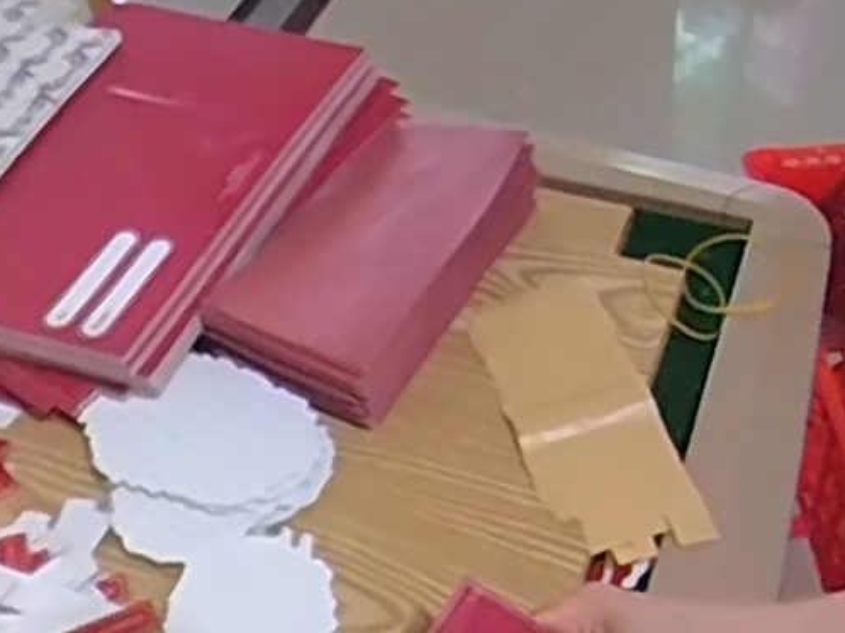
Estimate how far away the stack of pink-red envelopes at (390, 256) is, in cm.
62.1
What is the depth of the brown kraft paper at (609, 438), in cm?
57.2
